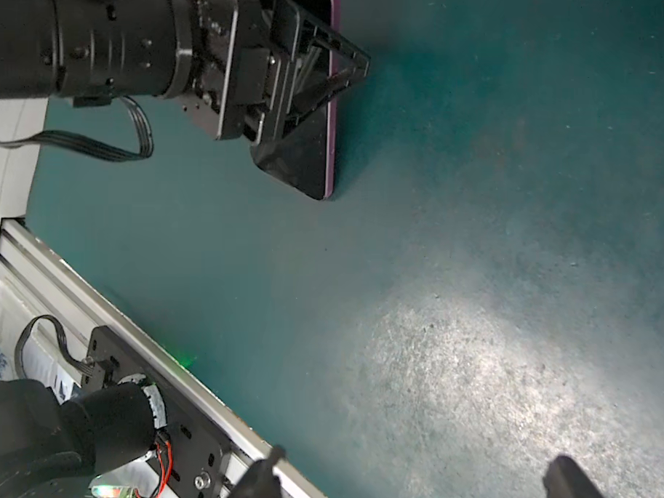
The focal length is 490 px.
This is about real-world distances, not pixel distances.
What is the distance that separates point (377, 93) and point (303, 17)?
0.10 meters

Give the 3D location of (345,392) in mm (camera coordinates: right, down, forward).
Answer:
(13, 94, 360)

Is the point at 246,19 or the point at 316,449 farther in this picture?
the point at 316,449

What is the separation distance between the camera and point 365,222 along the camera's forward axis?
34.0 cm

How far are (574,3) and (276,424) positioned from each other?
34.6 centimetres

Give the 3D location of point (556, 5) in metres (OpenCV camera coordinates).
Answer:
(0.127, -0.128, 0.250)

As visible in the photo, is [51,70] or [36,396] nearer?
[51,70]

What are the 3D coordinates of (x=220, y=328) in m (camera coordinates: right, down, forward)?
(-0.088, 0.060, 0.438)

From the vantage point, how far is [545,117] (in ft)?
0.85

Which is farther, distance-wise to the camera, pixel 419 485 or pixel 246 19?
pixel 419 485

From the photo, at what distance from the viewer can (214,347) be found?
0.44m

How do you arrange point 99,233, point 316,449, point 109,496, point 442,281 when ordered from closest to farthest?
point 442,281
point 316,449
point 109,496
point 99,233

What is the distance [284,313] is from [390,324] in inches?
3.74

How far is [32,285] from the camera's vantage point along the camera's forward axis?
627mm

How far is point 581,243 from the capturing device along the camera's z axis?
0.828 feet

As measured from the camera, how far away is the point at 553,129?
0.26 m

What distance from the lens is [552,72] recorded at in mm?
255

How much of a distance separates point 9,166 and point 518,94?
1.963ft

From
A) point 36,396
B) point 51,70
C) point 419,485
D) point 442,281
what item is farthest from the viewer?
point 36,396

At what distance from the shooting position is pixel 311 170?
343 millimetres

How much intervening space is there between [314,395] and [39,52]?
0.869ft

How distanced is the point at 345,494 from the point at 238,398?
117 mm

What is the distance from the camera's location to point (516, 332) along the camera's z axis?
10.97 inches
